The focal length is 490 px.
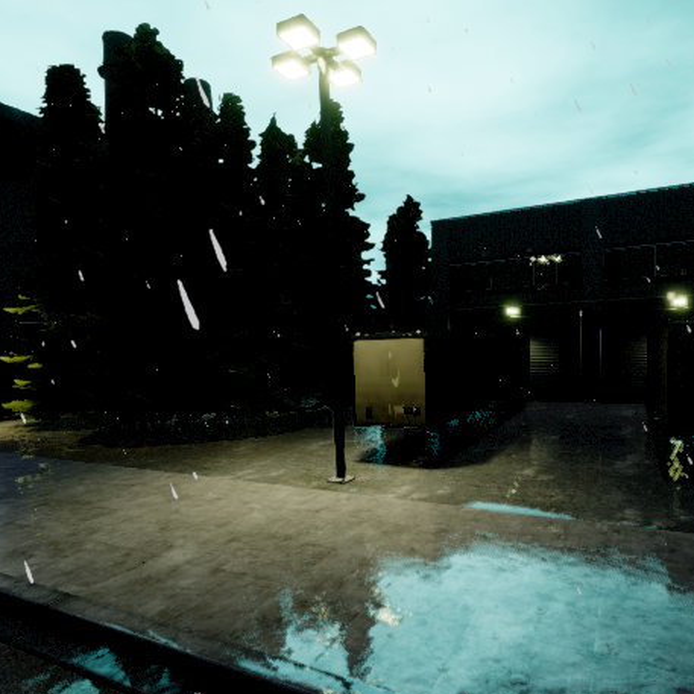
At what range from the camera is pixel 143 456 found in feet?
52.7

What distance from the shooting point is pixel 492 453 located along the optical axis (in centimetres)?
1372

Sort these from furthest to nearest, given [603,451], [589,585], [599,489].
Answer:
[603,451] → [599,489] → [589,585]

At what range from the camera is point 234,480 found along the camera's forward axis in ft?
38.8

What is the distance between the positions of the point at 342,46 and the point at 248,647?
11577mm

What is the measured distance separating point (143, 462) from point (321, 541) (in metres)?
9.34

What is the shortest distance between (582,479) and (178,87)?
68.2ft

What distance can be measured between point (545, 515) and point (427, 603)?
4069 mm

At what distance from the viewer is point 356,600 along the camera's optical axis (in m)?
5.77

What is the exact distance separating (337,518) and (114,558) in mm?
3546

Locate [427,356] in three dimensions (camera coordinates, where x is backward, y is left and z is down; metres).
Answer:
(-12.28, -2.12, 0.30)

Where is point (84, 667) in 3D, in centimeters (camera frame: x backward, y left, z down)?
(-526, 277, 346)

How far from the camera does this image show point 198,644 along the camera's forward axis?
512 centimetres

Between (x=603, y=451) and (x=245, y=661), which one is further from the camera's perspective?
(x=603, y=451)

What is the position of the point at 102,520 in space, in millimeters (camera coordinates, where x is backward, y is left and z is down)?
(-9539, 4558, 3347)

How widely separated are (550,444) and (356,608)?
35.8 ft

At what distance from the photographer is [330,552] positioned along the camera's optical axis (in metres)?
7.27

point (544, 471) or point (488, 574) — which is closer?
point (488, 574)

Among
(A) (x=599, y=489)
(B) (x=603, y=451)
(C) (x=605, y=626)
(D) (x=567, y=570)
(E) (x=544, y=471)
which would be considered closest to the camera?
(C) (x=605, y=626)

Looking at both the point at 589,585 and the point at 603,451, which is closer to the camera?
the point at 589,585

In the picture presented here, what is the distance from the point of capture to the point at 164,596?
6.31 metres

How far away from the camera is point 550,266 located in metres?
24.7

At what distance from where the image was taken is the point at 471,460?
13.0m
